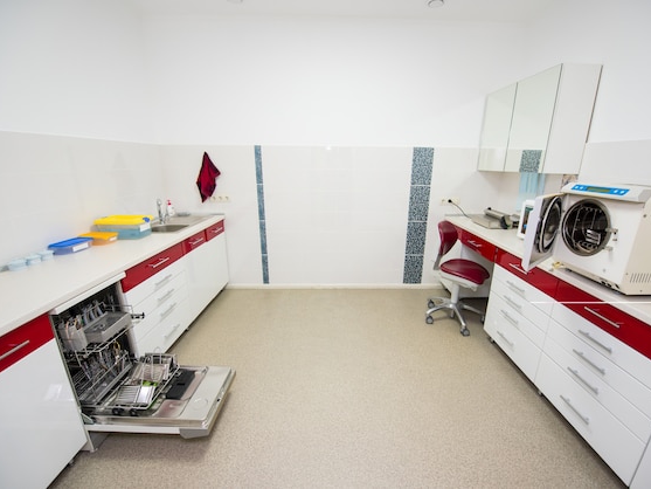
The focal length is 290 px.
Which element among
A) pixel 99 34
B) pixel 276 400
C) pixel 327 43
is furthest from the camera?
pixel 327 43

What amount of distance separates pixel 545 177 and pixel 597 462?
215cm

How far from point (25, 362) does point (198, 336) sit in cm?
143

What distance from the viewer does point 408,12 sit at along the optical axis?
2.70m

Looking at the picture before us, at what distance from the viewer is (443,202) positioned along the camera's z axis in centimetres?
321

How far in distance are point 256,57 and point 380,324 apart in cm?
296

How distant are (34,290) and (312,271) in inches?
94.6

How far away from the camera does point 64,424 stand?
1406 millimetres

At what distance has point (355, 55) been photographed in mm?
2929

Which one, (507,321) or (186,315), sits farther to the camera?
(186,315)

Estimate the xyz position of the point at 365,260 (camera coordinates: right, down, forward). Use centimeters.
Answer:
(49, 19, 344)

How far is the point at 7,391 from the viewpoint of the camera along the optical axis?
1168 mm

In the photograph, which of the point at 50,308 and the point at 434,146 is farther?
the point at 434,146

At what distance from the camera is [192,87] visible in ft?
10.0

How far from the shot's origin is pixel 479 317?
9.26ft

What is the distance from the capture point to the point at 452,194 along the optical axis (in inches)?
125

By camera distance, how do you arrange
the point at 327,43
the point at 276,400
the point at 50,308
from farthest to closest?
the point at 327,43
the point at 276,400
the point at 50,308

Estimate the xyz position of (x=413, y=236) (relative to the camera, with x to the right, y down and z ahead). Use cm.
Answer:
(105, -9, 333)

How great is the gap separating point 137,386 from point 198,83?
2.84m

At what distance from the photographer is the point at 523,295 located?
6.34 ft

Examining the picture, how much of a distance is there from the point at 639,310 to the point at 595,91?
68.2 inches

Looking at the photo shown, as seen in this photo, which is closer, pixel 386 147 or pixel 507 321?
pixel 507 321

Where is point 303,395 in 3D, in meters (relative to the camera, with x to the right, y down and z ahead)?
(-0.14, 1.02, 1.94)
